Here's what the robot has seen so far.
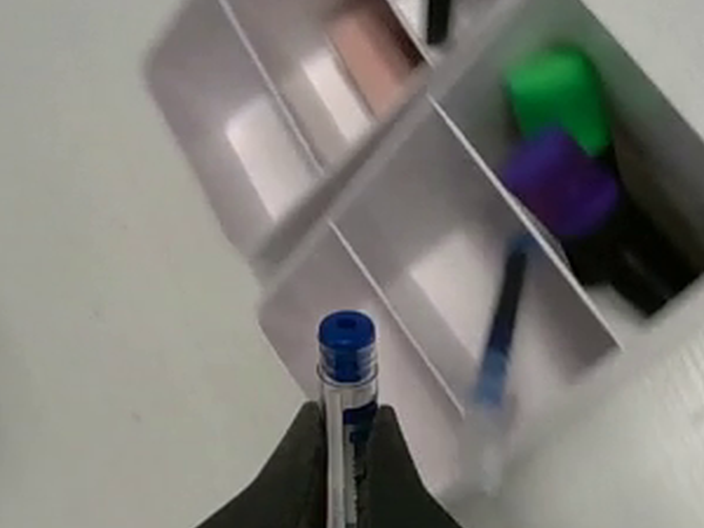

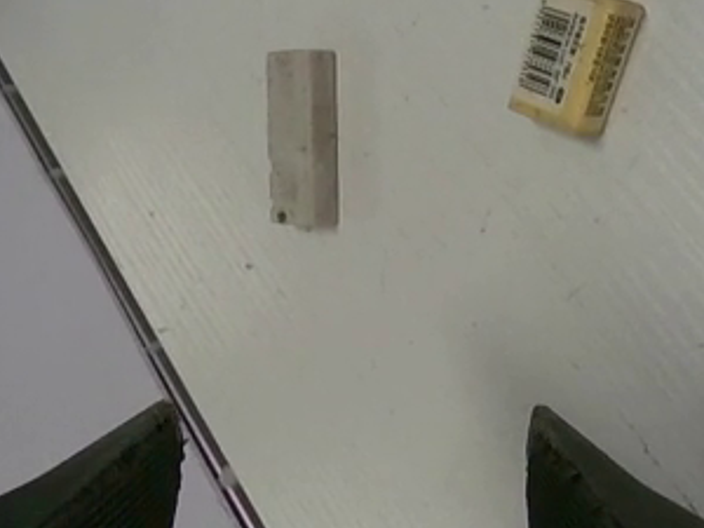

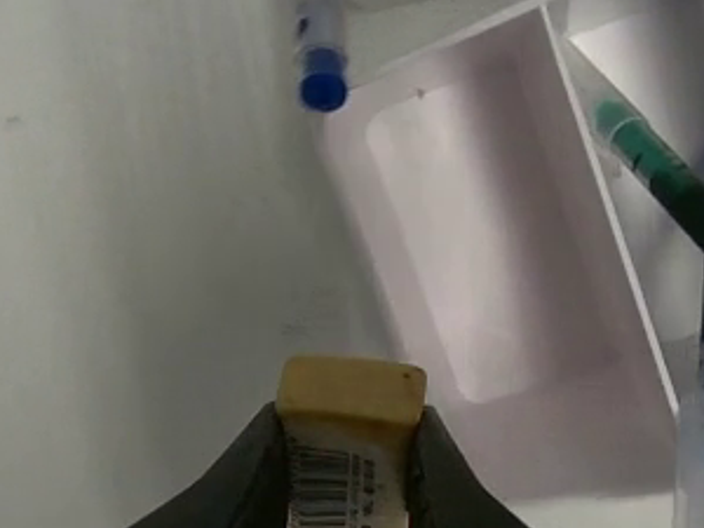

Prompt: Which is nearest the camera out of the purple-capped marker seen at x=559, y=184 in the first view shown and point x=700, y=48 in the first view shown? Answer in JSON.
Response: {"estimate": "purple-capped marker seen at x=559, y=184 in the first view shown"}

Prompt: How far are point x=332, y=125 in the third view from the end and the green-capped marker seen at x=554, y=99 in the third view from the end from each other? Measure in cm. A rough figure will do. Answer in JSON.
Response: {"estimate_cm": 15}

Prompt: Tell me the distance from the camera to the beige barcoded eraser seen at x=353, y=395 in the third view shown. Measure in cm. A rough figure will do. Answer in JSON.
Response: {"estimate_cm": 14}

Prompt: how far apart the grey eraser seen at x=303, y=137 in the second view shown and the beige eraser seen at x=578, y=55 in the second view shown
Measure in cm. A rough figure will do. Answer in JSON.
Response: {"estimate_cm": 10}

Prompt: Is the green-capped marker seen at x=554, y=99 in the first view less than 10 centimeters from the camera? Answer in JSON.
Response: {"estimate": false}

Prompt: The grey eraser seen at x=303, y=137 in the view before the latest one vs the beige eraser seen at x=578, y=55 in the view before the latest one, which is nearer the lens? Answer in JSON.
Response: {"estimate": "beige eraser"}

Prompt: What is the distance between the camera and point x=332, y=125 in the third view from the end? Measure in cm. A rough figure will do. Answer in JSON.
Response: {"estimate_cm": 41}

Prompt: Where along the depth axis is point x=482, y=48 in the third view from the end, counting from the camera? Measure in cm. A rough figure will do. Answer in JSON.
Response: {"estimate_cm": 27}

